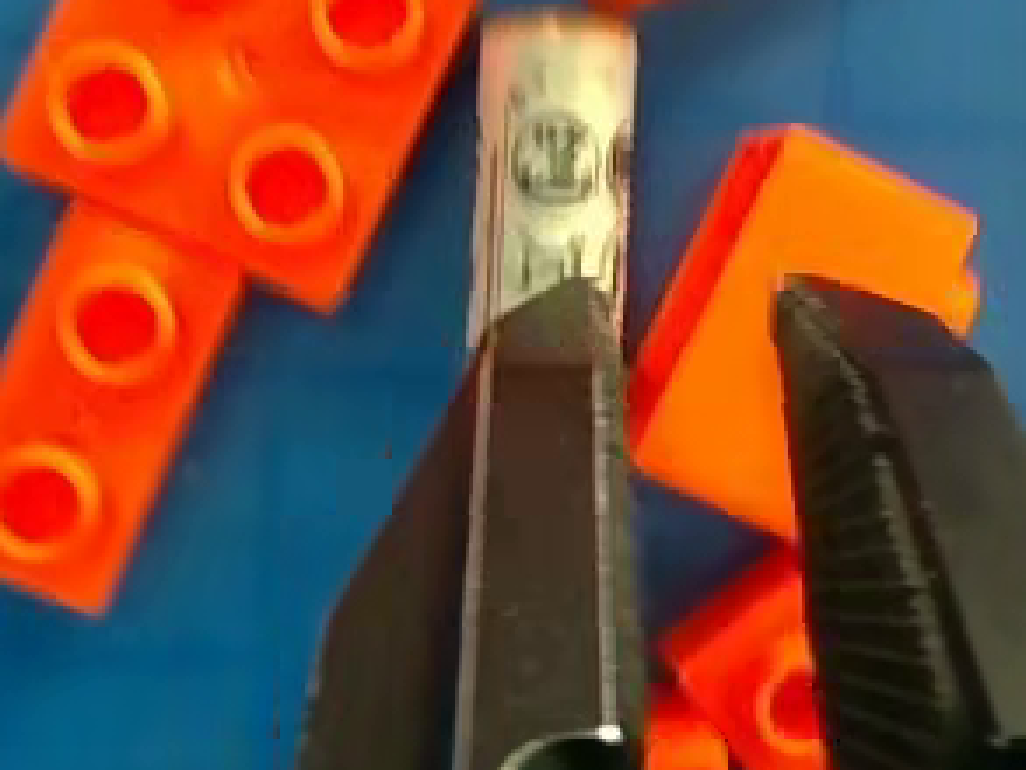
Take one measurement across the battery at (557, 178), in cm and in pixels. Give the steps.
Real size ~ 1.3 cm
Endpoints: (481, 175), (628, 182)
Size in the image = sqrt((628 - 481)**2 + (182 - 175)**2) = 147 px
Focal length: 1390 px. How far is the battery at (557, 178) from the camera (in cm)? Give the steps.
Distance from the camera = focal length * real size / size in the image = 1390 * 1.3 / 147 = 12.3 cm
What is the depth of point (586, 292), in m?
0.098
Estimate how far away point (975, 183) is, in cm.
14.6
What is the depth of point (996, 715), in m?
0.060
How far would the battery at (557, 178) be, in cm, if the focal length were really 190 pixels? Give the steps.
Distance from the camera = focal length * real size / size in the image = 190 * 1.3 / 147 = 1.7 cm
